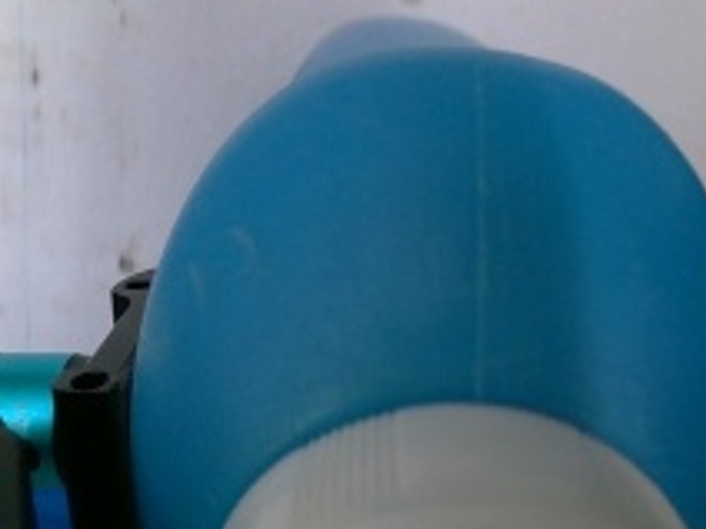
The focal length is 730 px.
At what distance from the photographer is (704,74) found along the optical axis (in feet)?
0.854

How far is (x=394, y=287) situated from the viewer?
0.071 metres

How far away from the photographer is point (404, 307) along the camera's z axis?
0.070m

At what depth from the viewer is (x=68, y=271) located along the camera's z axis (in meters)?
0.281

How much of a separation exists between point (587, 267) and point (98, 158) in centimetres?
23.2

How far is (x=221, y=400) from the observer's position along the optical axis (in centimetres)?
7.1

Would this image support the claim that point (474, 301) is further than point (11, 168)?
No

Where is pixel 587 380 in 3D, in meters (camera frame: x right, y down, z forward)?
(0.023, 0.011, 0.071)

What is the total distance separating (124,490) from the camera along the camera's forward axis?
8.2cm

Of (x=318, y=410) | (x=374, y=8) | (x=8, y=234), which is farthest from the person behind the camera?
(x=8, y=234)

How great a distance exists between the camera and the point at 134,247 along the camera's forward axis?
27.8 cm

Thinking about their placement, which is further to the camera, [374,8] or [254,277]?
[374,8]

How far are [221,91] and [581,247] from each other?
0.690 feet

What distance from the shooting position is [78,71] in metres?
0.261

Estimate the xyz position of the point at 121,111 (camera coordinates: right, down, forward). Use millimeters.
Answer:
(-85, -56, 264)

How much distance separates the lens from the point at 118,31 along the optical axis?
0.257 metres

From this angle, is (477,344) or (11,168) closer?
(477,344)

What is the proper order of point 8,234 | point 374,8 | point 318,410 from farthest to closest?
point 8,234 → point 374,8 → point 318,410

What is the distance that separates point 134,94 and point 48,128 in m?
0.036

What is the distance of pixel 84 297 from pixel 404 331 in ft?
0.792

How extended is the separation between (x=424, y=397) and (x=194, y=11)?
22.1 centimetres

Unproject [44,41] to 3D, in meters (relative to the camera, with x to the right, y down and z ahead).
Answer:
(-0.110, -0.080, 0.258)

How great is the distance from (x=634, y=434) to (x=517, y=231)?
2.3cm
